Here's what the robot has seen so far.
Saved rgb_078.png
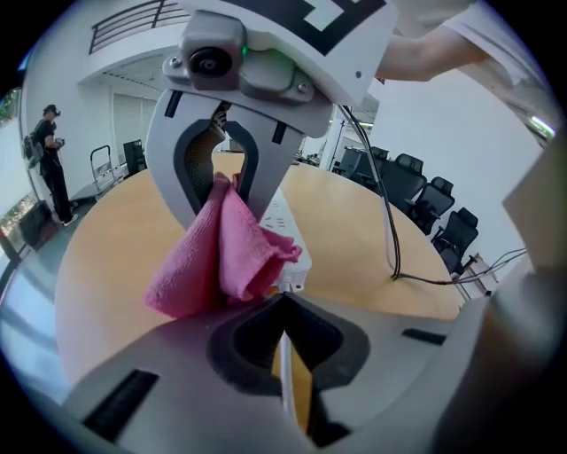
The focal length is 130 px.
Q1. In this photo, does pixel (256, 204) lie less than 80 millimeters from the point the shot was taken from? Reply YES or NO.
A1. NO

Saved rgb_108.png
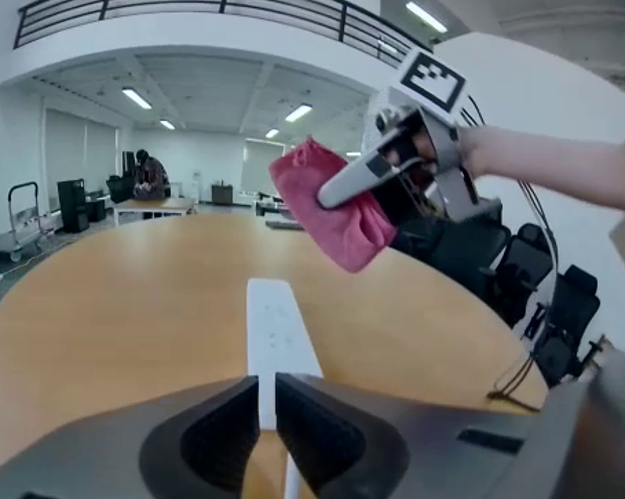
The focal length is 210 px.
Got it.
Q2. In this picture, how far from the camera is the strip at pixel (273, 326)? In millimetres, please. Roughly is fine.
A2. 199 millimeters

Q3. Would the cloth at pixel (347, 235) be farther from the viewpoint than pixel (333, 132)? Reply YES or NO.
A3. NO

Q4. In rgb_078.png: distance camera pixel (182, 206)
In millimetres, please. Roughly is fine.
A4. 100 millimeters

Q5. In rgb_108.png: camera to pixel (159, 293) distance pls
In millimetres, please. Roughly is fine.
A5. 228 millimeters

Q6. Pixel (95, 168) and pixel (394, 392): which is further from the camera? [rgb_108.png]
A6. pixel (95, 168)

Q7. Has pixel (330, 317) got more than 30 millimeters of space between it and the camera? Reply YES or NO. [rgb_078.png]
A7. YES

